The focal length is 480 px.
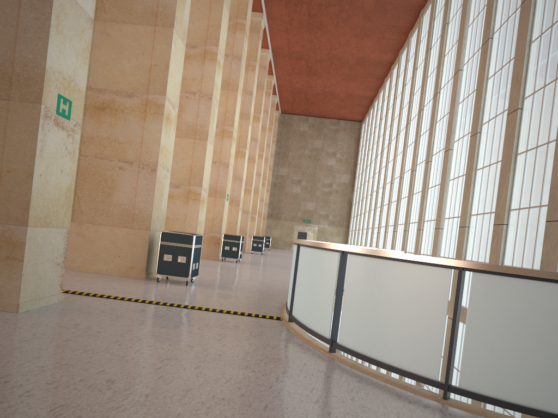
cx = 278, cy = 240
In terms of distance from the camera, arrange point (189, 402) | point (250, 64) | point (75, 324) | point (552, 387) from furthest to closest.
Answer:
point (250, 64) → point (75, 324) → point (552, 387) → point (189, 402)

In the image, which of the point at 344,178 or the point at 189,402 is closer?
the point at 189,402

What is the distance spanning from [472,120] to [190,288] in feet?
42.5

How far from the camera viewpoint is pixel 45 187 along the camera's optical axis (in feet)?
27.8

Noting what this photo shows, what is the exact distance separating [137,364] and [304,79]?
45.1 m

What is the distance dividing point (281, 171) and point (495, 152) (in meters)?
46.5

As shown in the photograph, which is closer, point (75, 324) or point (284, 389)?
point (284, 389)

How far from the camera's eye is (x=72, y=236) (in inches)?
581

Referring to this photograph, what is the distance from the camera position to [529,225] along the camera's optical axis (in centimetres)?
1317

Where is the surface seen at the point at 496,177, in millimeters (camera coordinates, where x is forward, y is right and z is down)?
(15881, 7169, -2073)

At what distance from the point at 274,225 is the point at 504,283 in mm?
56372

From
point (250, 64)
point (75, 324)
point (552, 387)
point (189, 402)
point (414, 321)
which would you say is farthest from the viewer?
point (250, 64)

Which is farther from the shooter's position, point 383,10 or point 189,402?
point 383,10

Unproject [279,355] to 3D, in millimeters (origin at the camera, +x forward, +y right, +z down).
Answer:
(7334, 4, 1745)

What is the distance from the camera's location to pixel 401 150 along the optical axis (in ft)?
108

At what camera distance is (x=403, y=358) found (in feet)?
21.3

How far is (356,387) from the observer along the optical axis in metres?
6.14

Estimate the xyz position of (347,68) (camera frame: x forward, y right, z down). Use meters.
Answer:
(43.01, 6.15, -15.39)

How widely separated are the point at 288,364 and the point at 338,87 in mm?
45575

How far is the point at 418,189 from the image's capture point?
87.0ft

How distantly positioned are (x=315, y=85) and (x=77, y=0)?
42.2m

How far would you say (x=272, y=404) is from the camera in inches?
203

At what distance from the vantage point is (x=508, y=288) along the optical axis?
5651 mm
